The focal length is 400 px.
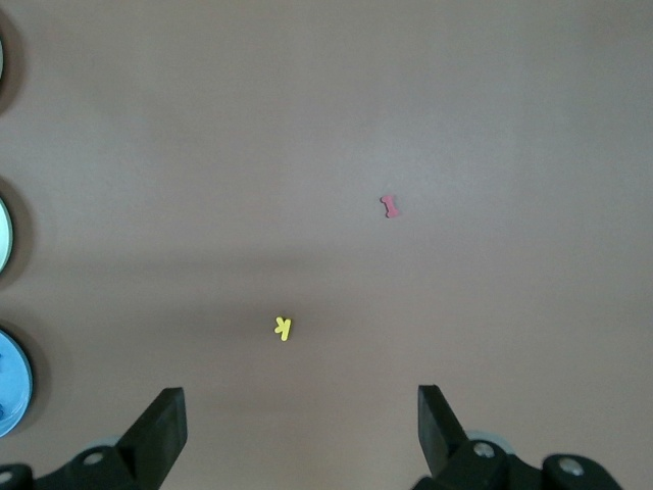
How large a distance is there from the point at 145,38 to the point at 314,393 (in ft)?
1.921

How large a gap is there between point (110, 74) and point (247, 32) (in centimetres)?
21.1

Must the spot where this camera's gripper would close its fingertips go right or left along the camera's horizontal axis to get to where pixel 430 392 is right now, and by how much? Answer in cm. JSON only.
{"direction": "right", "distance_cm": 4.7}

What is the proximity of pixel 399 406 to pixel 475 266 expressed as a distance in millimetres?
244

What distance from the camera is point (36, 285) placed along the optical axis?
24.05 inches

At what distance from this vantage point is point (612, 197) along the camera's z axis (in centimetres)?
56.4

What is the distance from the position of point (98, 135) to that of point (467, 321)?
618mm

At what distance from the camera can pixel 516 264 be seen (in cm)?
57.9

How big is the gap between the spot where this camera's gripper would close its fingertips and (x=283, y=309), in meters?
0.441

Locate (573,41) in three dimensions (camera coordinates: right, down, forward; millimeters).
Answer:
(342, -287, 546)

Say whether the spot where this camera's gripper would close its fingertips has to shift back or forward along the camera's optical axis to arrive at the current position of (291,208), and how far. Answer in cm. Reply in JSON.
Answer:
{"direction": "forward", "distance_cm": 42.0}

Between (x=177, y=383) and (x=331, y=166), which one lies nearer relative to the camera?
(x=331, y=166)

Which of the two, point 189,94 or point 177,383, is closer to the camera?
point 189,94

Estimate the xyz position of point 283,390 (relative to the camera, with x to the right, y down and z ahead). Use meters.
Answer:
(-0.071, 0.223, 0.612)

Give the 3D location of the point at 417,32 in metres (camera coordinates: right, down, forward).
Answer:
(0.126, -0.303, 0.553)

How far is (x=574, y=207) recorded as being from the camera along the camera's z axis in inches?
22.34

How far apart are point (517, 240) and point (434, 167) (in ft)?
0.533

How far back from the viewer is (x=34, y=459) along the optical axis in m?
0.640

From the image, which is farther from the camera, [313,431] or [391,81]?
[313,431]

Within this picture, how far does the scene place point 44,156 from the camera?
59.1 cm

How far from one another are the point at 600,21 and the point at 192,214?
2.098 ft

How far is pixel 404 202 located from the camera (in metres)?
0.576

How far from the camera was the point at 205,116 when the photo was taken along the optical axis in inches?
22.68

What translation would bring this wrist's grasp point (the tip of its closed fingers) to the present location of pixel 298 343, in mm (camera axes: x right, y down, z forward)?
(-36, 88, 440)

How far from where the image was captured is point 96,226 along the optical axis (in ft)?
1.962
